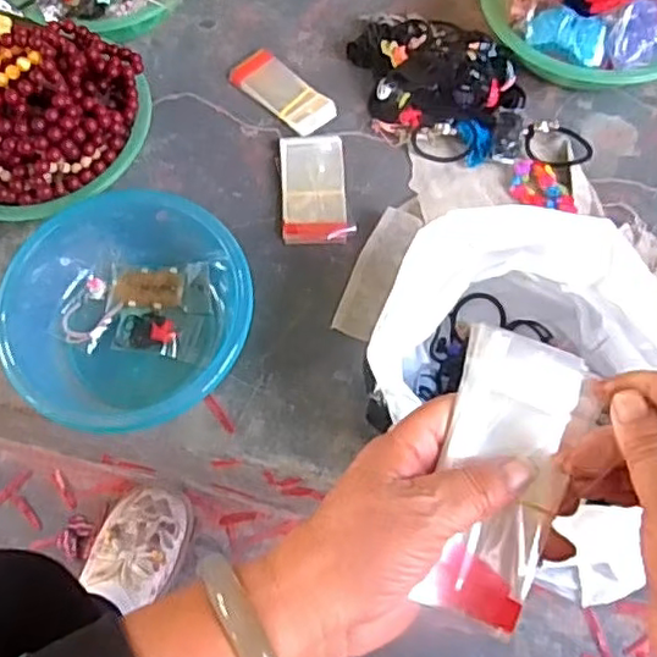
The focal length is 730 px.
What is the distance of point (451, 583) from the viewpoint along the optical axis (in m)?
0.331

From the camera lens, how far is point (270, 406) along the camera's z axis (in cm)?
67.7

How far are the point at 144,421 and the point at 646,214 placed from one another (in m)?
0.535

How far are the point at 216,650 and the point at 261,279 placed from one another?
465 millimetres

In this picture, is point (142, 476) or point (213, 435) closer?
point (213, 435)

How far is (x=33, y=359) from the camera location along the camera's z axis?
666mm

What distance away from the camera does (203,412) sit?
0.666m

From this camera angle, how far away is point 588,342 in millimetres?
678

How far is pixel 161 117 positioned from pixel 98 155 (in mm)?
133

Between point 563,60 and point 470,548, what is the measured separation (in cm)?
60.1

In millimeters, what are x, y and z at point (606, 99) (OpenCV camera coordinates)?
(306, -256, 820)

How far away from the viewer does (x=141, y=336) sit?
0.689 m

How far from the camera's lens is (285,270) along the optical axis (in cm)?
72.7

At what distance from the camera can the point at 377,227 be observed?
0.734m

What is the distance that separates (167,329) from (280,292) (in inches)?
4.55

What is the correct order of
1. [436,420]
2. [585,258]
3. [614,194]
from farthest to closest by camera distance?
1. [614,194]
2. [585,258]
3. [436,420]

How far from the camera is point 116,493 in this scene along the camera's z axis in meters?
0.830

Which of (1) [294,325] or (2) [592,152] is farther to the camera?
(2) [592,152]

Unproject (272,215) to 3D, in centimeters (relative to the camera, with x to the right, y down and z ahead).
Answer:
(-5.9, -11.9, 75.2)

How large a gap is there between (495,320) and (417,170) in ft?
0.602

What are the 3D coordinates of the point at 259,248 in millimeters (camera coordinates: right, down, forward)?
(-72, -82, 738)

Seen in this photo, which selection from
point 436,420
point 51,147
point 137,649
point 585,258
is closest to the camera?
point 137,649
